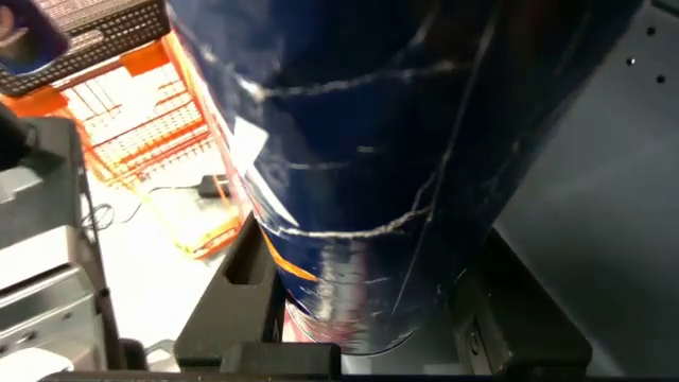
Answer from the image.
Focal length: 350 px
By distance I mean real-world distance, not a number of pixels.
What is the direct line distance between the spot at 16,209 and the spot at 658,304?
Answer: 583 mm
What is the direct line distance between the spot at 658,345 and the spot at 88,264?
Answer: 468 mm
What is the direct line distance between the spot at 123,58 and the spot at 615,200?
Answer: 711 mm
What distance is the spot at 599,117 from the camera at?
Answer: Looks like 271 mm.
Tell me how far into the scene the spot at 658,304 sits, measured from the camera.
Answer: Approximately 198 mm.
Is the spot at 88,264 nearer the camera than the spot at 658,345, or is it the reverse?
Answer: The spot at 658,345 is closest.
